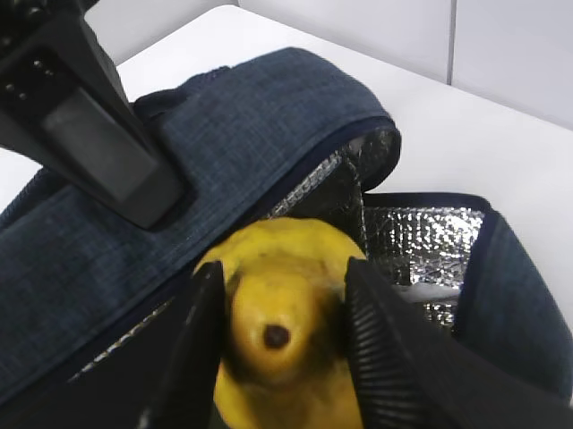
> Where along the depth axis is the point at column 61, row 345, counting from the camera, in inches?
5.6
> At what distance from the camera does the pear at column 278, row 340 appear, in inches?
4.0
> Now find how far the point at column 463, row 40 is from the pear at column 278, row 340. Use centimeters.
41.2
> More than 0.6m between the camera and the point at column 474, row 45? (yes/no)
No.
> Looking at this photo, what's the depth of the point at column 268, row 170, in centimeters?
14.7
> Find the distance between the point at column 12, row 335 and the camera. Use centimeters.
14.2
